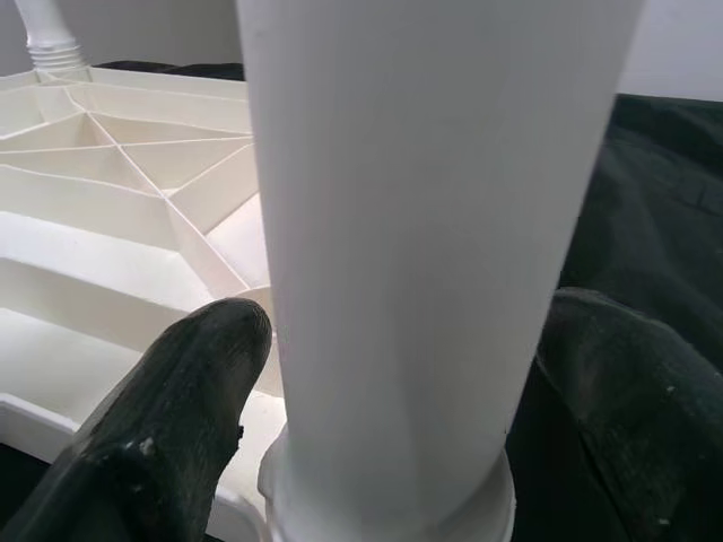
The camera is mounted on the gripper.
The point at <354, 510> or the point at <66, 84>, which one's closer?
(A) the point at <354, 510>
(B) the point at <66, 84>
(A) the point at <354, 510>
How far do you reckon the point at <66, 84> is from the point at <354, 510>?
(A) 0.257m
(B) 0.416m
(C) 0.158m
(B) 0.416m
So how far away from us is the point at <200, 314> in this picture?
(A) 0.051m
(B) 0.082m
(B) 0.082m
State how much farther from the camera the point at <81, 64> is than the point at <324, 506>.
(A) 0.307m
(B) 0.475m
(A) 0.307m
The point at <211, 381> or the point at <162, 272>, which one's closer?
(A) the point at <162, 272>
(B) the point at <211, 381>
(B) the point at <211, 381>
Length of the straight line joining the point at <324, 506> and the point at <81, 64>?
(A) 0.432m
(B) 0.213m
(A) 0.432m
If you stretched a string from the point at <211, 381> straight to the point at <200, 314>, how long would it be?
0.015m
